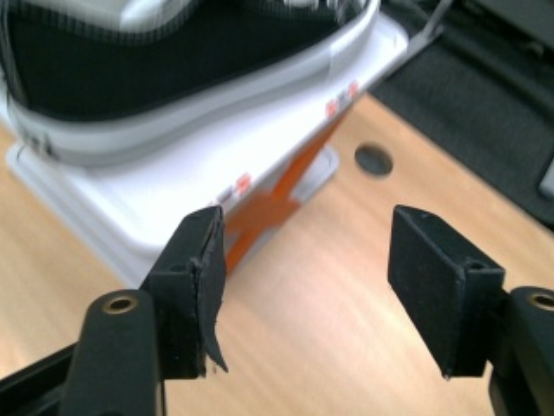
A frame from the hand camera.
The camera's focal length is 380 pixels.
Question: Work out whether point 480,227 or the rack seen at 161,200 is the more distant one.
Answer: Point 480,227.

Question: From the camera's point of view, which is nearer: point 23,97 or point 341,149?
Answer: Point 23,97.

Question: Farther one, point 480,196 or point 452,52?
Answer: Point 452,52.

